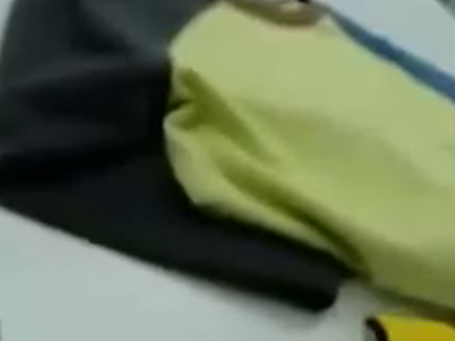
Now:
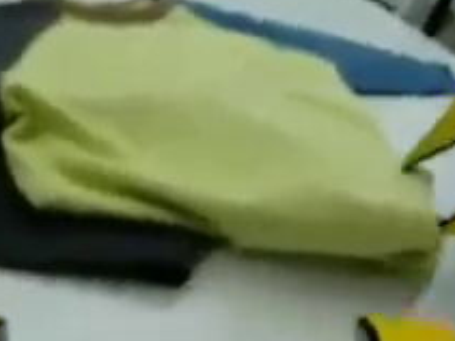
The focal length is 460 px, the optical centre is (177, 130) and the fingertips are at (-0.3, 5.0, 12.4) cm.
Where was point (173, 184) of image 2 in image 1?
[328, 208]
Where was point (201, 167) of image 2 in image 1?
[355, 195]
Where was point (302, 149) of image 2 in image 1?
[447, 202]
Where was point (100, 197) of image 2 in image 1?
[256, 205]
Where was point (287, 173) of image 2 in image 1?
[432, 222]
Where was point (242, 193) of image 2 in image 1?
[388, 230]
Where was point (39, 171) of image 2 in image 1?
[200, 166]
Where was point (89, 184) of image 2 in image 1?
[247, 190]
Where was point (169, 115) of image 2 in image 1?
[329, 134]
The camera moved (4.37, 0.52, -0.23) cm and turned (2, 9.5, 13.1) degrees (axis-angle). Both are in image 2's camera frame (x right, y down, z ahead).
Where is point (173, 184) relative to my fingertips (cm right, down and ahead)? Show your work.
Match in image 1: (328, 208)
Lens distortion: too large to triangulate
Depth by eye ~ 20.2 cm
Right of the camera = (x - centre x) * depth / focal length = (173 - 177) * 20.2 / 460 = -0.2 cm
Down from the camera = (y - centre y) * depth / focal length = (184 - 130) * 20.2 / 460 = 2.4 cm
From the fingertips = (right, down, depth) - fingertips = (-0.2, 2.4, 20.2) - (-0.3, 5.0, 12.4) = (0.1, -2.6, 7.8) cm
Between the fingers? no
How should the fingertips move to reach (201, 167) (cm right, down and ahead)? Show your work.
Match in image 1: (355, 195)
Lens distortion: too large to triangulate
Depth by eye ~ 21.7 cm
Right of the camera = (x - centre x) * depth / focal length = (201 - 177) * 21.7 / 460 = 1.1 cm
Down from the camera = (y - centre y) * depth / focal length = (167 - 130) * 21.7 / 460 = 1.7 cm
From the fingertips = (right, down, depth) - fingertips = (1.1, 1.7, 21.7) - (-0.3, 5.0, 12.4) = (1.4, -3.3, 9.3) cm
Between the fingers? no
